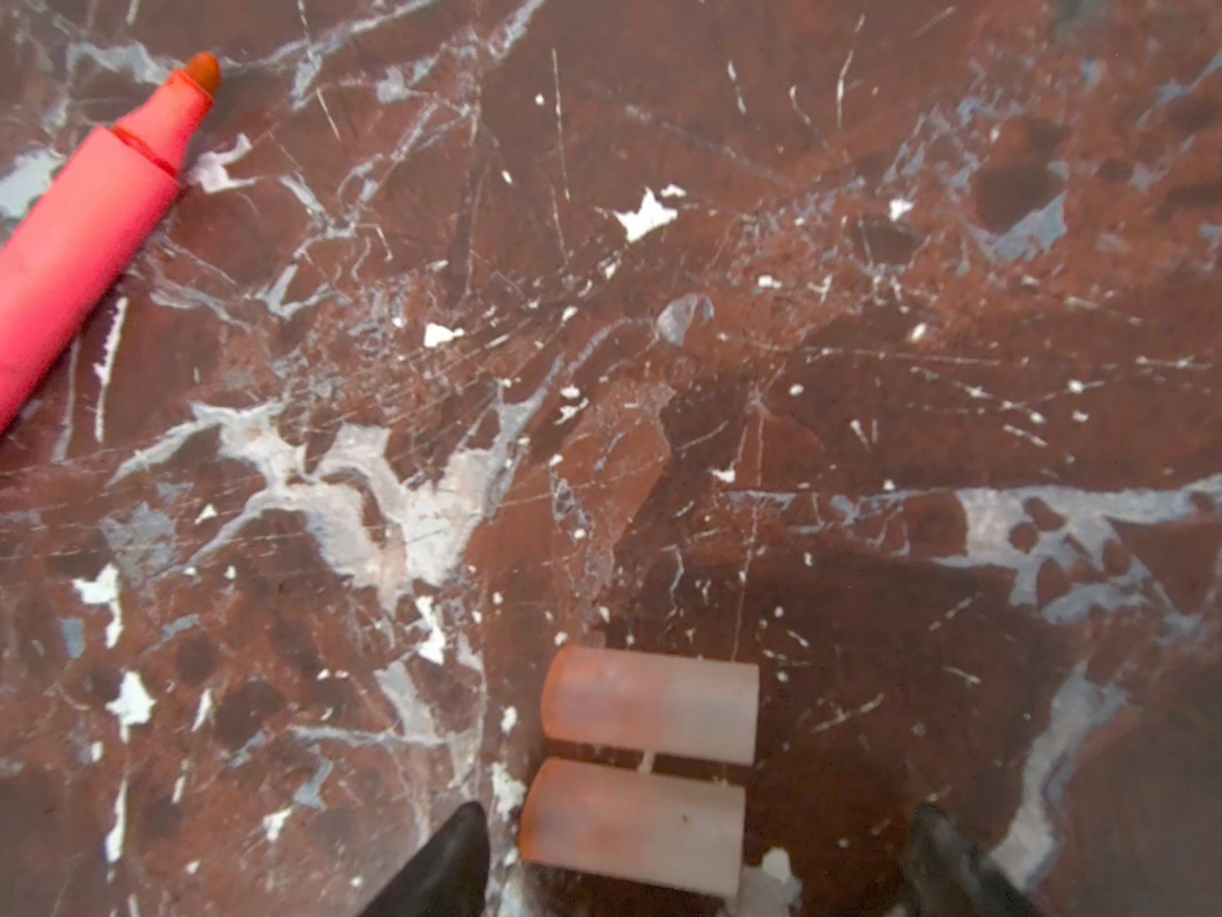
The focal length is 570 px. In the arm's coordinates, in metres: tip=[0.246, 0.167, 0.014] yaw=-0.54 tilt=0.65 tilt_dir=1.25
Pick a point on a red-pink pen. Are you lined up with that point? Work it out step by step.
Red-pink pen: at (21, 319)
Spot straight below the gripper: (683, 830)
Gap right in the picture ≈ -0.141 m
Gap up in the picture ≈ 0.091 m
Picture right, in the arm's axes = (cos(yaw), sin(yaw)) = (cos(-0.54), sin(-0.54)) = (0.858, -0.514)
Picture up, in the arm's axes = (-sin(yaw), cos(yaw)) = (0.514, 0.858)
Move = gap right * picture right + gap up * picture up = -0.141 * (0.858, -0.514) + 0.091 * (0.514, 0.858) = (-0.074, 0.151) m
Goal = tip + move = (0.246, 0.167) + (-0.074, 0.151) = (0.172, 0.318) m
Distance to move = sqrt((-0.074)^2 + 0.151^2) = 0.168 m
Lined up (within 0.02 m)? 0.168 >= 0.02, so no
